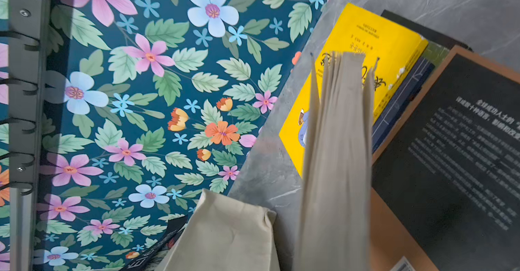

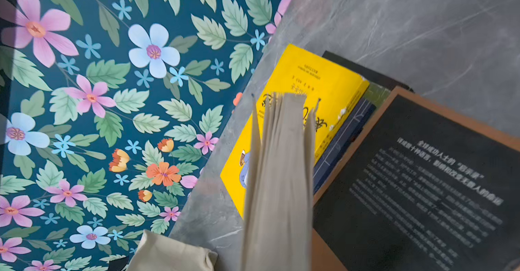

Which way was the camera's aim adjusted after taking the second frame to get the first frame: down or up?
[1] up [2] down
[2]
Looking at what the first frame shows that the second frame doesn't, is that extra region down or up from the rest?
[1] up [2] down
[2]
